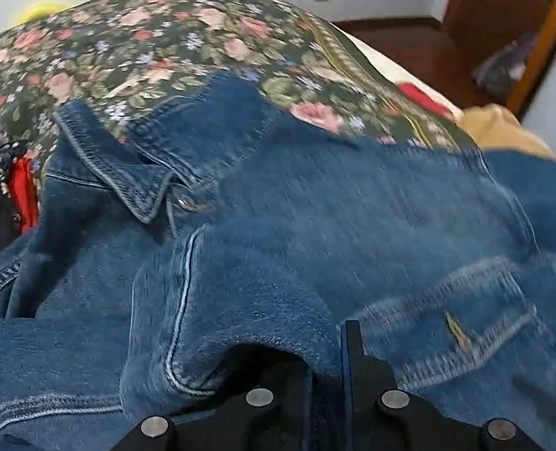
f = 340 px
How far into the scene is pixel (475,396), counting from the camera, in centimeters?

~13.7 centimeters

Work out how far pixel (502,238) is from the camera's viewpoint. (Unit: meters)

~0.224 meters

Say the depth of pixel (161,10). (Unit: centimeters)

~44.6 centimeters

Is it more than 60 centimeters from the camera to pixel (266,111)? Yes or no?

No

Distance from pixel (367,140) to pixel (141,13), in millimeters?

~465 millimeters

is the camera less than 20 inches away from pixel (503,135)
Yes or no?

Yes

